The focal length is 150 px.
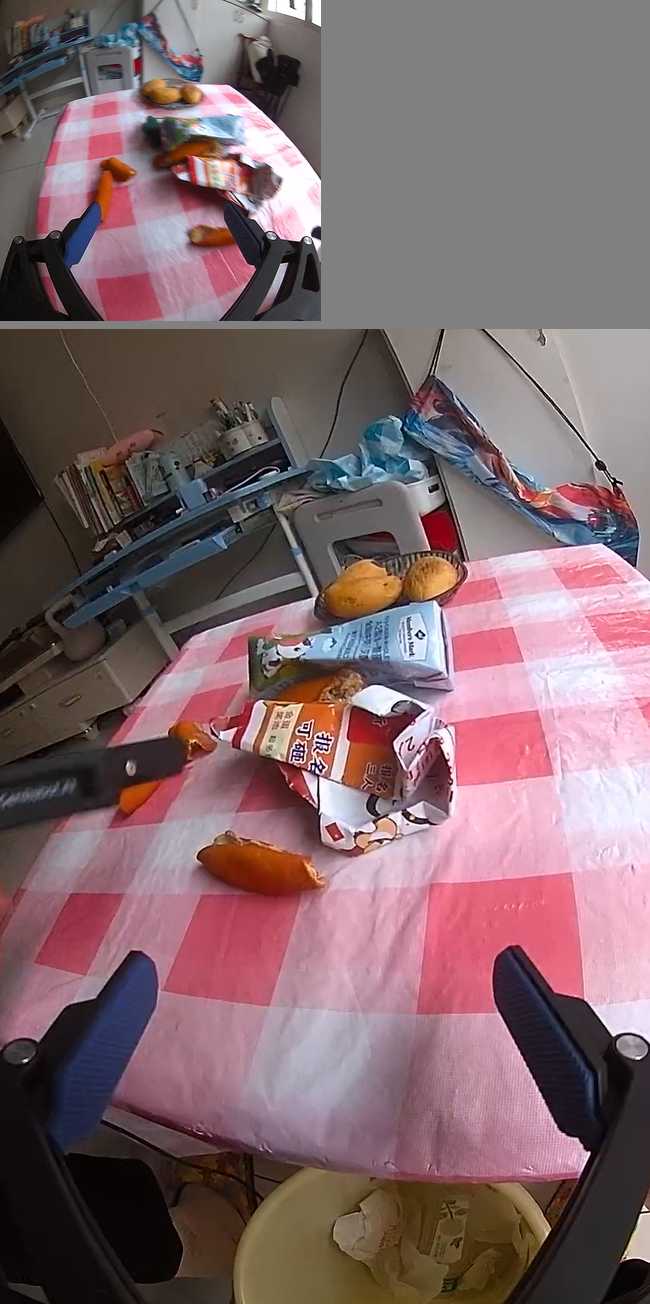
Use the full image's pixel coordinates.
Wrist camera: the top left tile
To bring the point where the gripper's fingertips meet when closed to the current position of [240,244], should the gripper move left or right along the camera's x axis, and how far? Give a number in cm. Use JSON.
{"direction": "right", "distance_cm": 5.2}

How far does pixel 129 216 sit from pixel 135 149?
0.105 metres

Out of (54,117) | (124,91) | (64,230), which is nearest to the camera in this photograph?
(64,230)

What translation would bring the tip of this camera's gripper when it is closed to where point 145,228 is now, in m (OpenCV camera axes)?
(-0.017, 0.038, 0.021)

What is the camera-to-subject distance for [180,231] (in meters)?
0.150

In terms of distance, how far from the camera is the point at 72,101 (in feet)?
1.037

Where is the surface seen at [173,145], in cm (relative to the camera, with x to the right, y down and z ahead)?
(1.6, -1.8, 18.3)

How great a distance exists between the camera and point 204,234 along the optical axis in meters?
0.142

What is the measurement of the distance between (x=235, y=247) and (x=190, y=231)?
5.8 cm

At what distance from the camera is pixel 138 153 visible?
0.730 feet

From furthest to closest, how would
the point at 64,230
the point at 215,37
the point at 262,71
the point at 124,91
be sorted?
the point at 215,37 > the point at 262,71 > the point at 124,91 > the point at 64,230

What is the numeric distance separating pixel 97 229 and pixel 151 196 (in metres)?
0.075

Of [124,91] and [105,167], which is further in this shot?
[124,91]

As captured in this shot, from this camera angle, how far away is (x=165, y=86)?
1.046 ft

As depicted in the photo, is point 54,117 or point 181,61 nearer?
point 181,61

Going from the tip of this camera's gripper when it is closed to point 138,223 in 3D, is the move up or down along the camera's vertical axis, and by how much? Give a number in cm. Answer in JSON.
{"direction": "down", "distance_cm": 3.4}

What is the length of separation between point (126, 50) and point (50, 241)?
1.049 meters

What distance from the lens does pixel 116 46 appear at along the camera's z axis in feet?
2.445

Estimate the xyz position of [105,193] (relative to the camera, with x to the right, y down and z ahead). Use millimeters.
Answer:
(-62, 37, 162)

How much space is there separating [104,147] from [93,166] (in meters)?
0.040

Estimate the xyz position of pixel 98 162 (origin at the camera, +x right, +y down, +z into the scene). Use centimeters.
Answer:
(-9.0, 0.3, 20.7)

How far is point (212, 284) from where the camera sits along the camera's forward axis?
0.109m

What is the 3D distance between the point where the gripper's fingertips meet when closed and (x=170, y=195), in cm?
5.1

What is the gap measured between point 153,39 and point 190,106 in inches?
33.44

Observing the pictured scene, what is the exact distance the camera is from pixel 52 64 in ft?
1.705

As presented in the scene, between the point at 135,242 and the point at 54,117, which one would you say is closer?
the point at 135,242

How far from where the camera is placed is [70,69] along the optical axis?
3.079 ft
